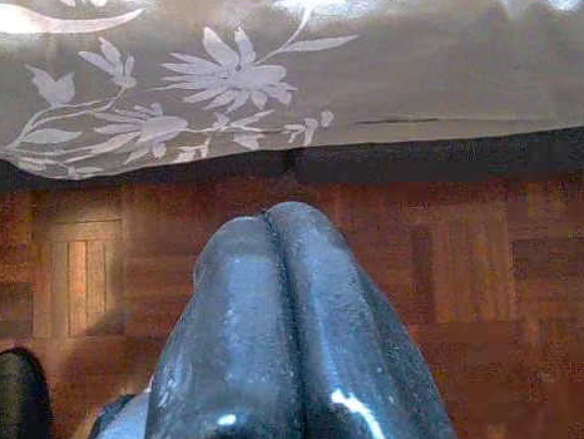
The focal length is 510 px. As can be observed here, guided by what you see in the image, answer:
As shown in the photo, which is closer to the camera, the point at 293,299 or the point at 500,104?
the point at 293,299

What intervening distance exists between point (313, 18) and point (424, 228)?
457mm

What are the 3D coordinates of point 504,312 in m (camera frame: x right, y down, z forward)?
(0.272, 0.120, 0.665)

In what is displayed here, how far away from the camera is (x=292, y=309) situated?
6.4 centimetres

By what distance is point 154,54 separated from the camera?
250 millimetres

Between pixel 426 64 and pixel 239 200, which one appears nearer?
pixel 426 64

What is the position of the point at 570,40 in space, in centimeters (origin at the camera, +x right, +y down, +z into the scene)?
(14.4, -9.2, 26.1)

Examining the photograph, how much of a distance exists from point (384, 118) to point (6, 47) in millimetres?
227

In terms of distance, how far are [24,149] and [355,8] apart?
0.233m

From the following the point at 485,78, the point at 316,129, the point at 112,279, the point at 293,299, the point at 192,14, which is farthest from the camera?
the point at 112,279

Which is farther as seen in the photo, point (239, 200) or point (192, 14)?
point (239, 200)

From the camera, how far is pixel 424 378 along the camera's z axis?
0.226 ft

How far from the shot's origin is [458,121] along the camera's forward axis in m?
0.345

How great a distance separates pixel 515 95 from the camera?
1.016 ft

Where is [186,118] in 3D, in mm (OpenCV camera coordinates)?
(-69, -65, 320)

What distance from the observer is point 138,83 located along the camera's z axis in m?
0.272

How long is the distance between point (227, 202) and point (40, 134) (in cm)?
33.6

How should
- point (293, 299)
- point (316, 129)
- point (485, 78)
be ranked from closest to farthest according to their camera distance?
point (293, 299) < point (485, 78) < point (316, 129)

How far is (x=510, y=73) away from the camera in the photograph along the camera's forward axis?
0.938 ft

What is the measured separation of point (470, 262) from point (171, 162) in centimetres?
43.7

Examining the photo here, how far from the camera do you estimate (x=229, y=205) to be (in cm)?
63.5

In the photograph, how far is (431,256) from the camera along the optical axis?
0.656m

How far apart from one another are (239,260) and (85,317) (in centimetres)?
62.5
